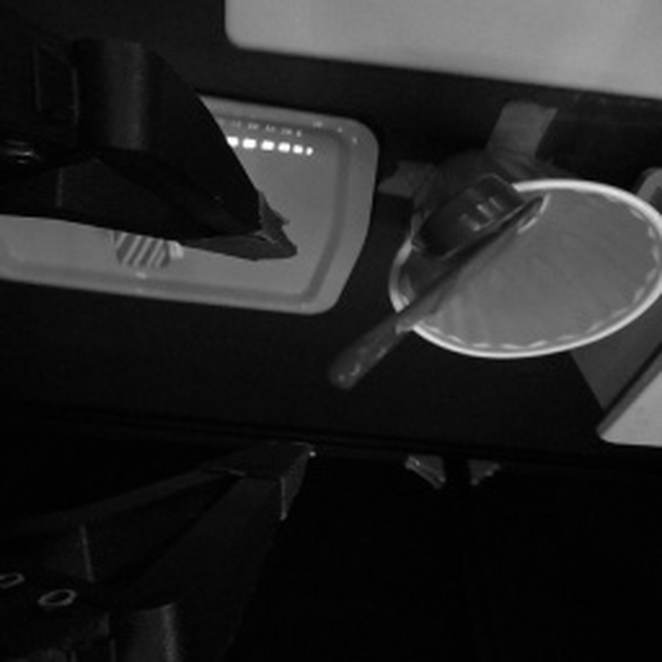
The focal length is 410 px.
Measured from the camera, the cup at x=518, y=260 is 10.3 inches away.
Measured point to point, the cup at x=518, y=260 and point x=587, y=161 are 2.6 inches apart.
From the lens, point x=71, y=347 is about 14.0 inches away.
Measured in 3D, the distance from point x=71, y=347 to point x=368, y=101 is 10.6 inches.
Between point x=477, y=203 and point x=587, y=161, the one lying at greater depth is point x=587, y=161.
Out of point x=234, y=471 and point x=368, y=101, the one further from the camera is point x=368, y=101.
